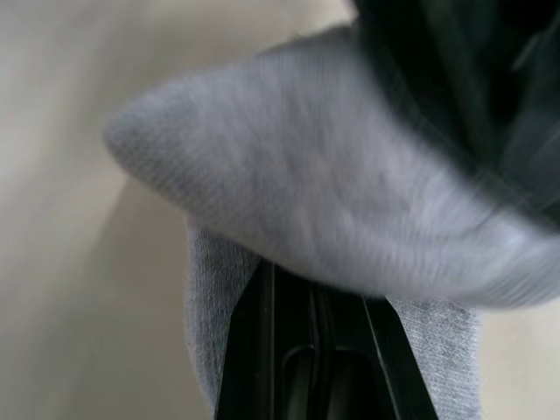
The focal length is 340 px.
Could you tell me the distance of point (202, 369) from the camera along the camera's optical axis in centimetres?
7.2

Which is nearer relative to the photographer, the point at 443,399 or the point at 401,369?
the point at 401,369

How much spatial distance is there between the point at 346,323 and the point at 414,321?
28 mm

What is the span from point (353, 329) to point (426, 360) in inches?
1.29

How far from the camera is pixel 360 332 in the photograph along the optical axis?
2.35 inches

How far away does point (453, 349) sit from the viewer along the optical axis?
82mm

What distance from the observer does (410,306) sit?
7.8 cm

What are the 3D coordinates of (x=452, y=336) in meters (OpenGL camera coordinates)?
(0.042, -0.031, -0.082)

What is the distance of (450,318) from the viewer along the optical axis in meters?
0.08

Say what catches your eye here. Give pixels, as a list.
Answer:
- sock [306, 201]

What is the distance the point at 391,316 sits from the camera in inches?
2.44

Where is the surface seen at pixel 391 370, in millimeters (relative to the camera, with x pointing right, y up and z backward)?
(18, -27, -56)

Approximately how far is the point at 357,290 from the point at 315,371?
16 mm

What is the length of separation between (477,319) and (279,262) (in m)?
0.06

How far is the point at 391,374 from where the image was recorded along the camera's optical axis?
0.181 ft

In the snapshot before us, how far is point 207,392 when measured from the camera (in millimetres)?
71

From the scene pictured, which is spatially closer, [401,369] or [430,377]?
[401,369]
